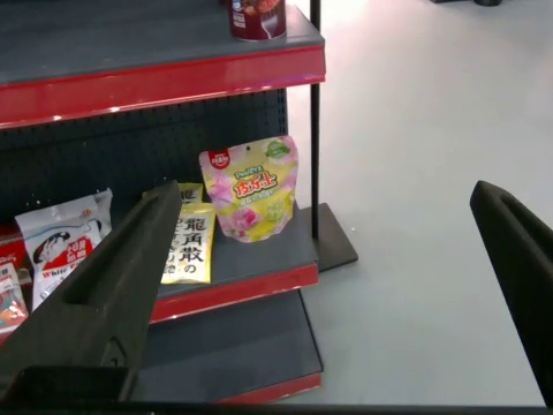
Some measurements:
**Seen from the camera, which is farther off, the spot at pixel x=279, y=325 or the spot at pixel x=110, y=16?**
The spot at pixel x=279, y=325

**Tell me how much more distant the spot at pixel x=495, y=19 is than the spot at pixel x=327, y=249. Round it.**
About 143 cm

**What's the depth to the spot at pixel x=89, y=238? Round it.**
About 73 cm

